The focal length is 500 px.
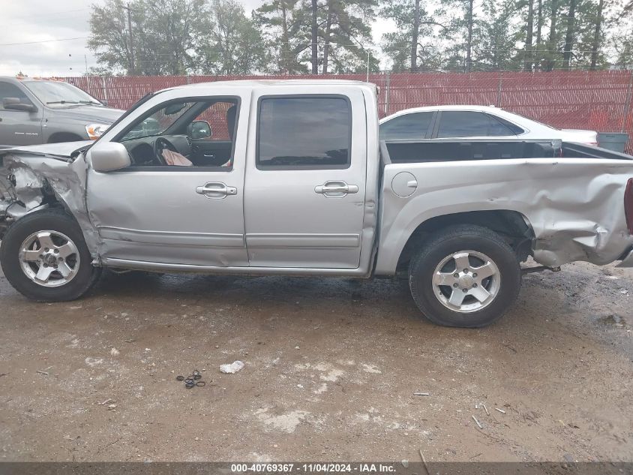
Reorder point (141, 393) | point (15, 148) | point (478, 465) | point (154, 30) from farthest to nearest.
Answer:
point (154, 30)
point (15, 148)
point (141, 393)
point (478, 465)

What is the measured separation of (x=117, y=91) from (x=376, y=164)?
48.1 feet

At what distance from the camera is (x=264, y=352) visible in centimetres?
348

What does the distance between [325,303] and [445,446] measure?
6.42 ft

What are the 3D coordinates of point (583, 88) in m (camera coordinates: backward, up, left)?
(-14.30, 4.29, -7.69)

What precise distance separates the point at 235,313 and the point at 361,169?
5.21 feet

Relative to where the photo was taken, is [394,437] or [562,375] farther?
[562,375]

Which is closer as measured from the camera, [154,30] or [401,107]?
[401,107]

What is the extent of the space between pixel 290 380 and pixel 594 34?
30.8 m

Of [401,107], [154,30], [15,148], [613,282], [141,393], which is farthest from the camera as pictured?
[154,30]

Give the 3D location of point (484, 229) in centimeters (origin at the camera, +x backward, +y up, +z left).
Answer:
(-367, 6, -124)

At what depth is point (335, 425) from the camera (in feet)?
8.86

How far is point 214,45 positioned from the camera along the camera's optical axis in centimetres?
3435

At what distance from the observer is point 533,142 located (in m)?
4.53

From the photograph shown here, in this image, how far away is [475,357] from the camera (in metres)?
3.43

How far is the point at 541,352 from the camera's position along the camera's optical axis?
3526mm

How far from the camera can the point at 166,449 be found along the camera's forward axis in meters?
2.50

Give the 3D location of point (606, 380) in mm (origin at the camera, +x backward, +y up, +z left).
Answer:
(-3170, -914, -1848)

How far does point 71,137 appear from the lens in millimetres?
7777

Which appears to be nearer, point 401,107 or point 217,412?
point 217,412

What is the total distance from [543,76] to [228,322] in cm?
1378

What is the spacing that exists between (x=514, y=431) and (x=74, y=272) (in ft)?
11.5

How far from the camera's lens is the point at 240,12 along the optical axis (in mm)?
35505
